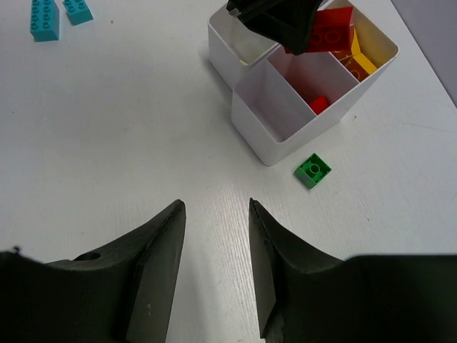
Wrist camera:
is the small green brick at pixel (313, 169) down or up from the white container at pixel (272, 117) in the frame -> Down.
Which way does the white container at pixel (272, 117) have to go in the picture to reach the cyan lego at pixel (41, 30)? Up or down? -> Up.
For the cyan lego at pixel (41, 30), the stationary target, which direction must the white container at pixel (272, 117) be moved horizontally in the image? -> Left.
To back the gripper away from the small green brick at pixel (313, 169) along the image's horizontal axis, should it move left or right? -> Left.
